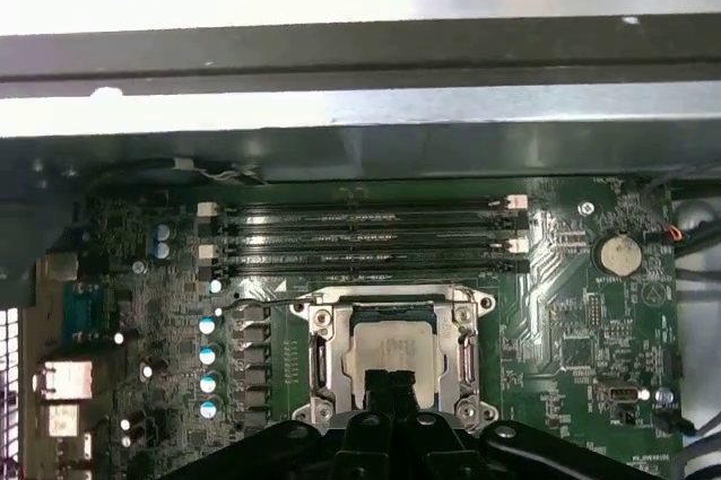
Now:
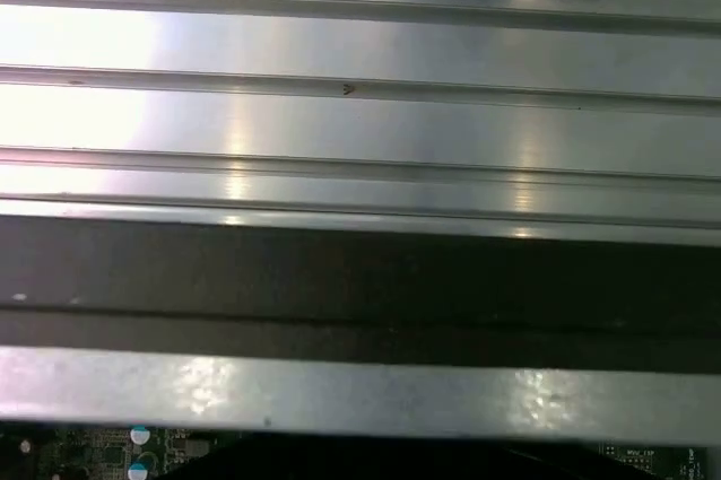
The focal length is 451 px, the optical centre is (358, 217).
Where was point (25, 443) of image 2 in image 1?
[117, 337]
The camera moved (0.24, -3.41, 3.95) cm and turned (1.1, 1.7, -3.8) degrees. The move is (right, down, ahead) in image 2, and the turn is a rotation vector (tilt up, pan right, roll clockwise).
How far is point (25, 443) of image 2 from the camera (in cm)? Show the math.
In image 1: (117, 337)
Lens distortion: small
With the camera's turn undone = (117, 337) rotated by (-1.1, -1.7, 3.8) degrees = (90, 331)
Parallax in y = 331 - 443 = -112 px
Pixels from centre = 331 - 217 = 114 px
Depth = (focal length · move down - pixels from centre · move ahead) / parallax = (451 · (-3.41) - 114 · 3.95) / (-112) = (-1537.91 - 450.3) / (-112) = -1988.21 / (-112) = 17.8 cm
